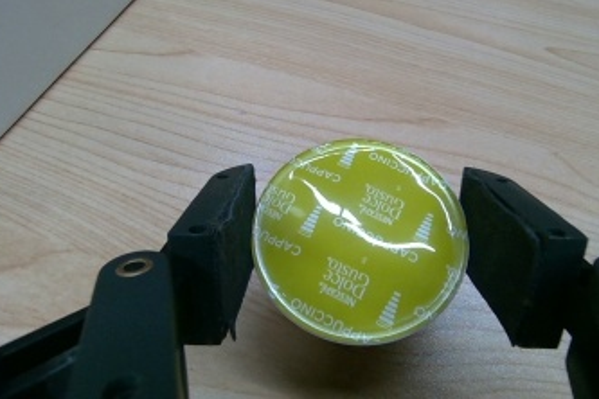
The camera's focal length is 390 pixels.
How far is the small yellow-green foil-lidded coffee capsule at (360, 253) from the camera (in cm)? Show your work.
True size ≈ 4.4 cm
Endpoints: (360, 141), (360, 344)
Size in the image = 344 - 141 = 203 px
Depth = focal length · true size / size in the image = 390 · 4.4 / 203 = 8.5 cm
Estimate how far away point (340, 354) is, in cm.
11.6
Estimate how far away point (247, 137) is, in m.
0.152
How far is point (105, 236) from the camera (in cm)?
13.0
